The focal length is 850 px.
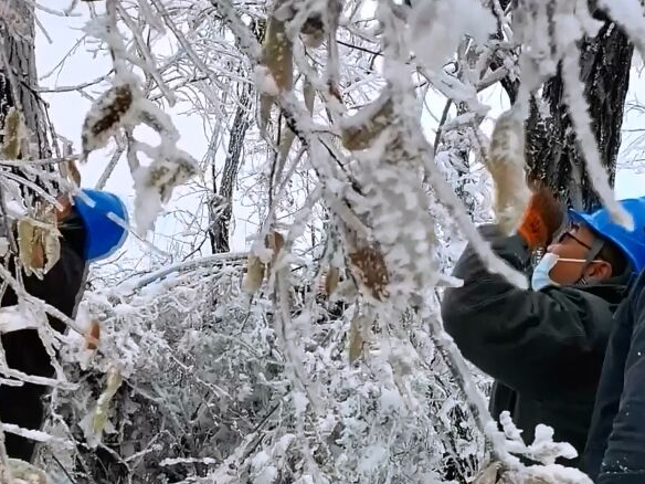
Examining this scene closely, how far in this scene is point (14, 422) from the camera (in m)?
2.24

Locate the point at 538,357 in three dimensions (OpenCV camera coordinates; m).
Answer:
(0.41, 0.22, 1.63)

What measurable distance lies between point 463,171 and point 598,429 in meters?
2.46

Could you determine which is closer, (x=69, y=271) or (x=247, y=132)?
(x=69, y=271)

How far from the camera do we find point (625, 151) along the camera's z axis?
535cm

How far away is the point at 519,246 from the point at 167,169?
45.8 inches

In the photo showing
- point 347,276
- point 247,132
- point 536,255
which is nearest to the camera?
point 347,276

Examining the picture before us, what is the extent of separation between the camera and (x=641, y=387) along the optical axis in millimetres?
1249

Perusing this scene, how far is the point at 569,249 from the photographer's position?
2.01 m

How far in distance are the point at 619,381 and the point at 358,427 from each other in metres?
2.52

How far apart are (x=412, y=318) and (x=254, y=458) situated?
9.02 ft

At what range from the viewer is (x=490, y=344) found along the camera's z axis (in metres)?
1.63

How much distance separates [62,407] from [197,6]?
1856mm

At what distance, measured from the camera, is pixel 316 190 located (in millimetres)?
795

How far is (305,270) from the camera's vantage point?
3850mm

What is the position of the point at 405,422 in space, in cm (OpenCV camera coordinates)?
(39, 84, 396)

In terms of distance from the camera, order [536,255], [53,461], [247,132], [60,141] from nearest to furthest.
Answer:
1. [60,141]
2. [536,255]
3. [53,461]
4. [247,132]

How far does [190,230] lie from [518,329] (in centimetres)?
460

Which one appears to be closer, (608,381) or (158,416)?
(608,381)

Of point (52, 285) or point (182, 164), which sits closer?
point (182, 164)

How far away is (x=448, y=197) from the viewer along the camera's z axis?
0.56 metres

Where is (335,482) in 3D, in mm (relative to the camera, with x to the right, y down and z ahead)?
(56, 1094, 3835)

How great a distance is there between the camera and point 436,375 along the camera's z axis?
12.4 feet
